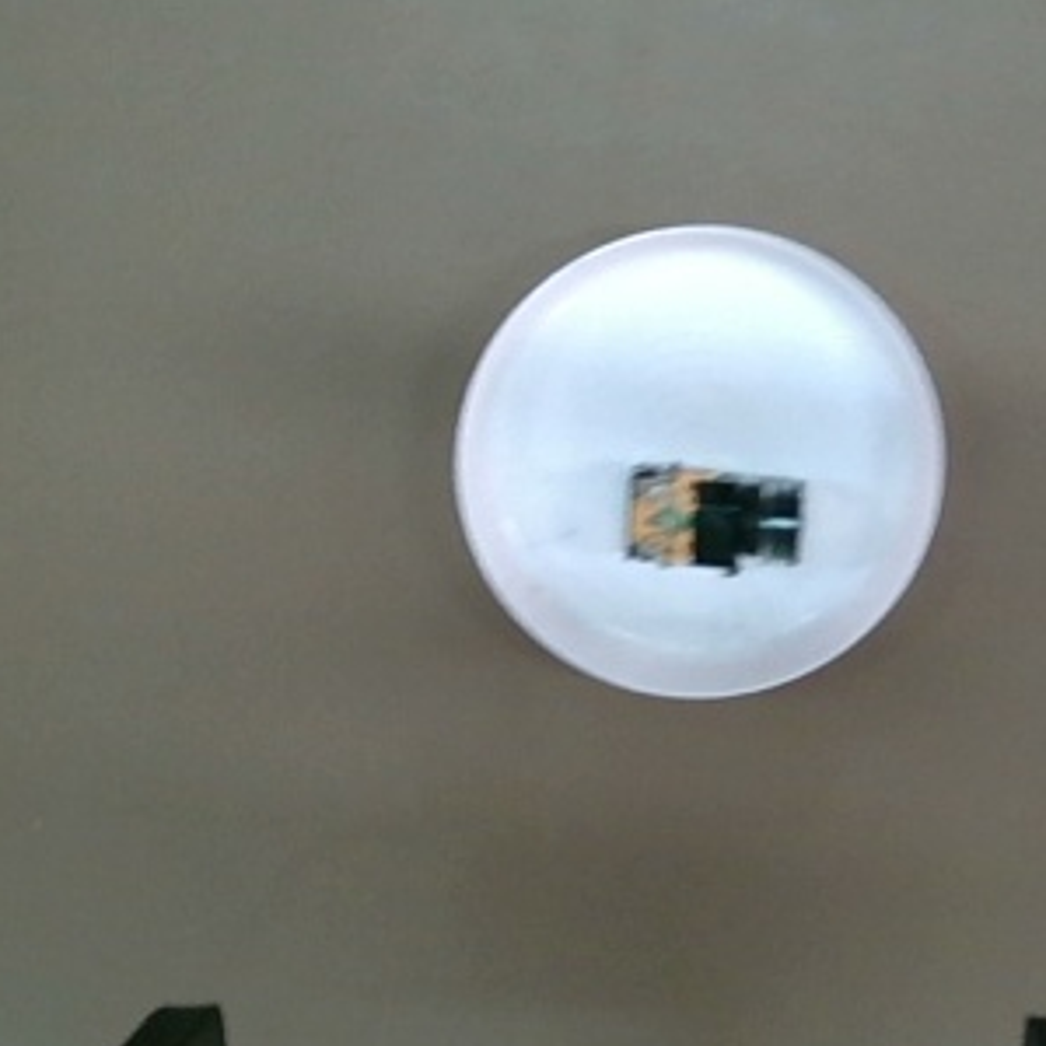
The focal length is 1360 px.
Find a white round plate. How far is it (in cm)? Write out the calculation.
Position in the image: (729, 351)
Edges: (529, 631), (868, 292)
Size in the image = √((868 − 529)² + (631 − 292)²) = 479 px
Real size ≈ 18.7 cm
Distance = focal length × real size / size in the image = 1360 × 18.7 / 479 = 53.1 cm
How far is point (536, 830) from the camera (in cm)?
57.7
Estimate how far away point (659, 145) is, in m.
0.502
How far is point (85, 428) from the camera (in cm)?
52.6
